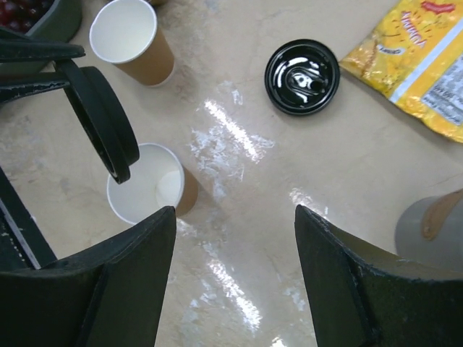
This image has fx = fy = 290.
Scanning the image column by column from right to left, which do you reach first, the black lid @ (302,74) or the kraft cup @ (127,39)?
The black lid
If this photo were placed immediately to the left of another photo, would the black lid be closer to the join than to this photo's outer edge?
Yes
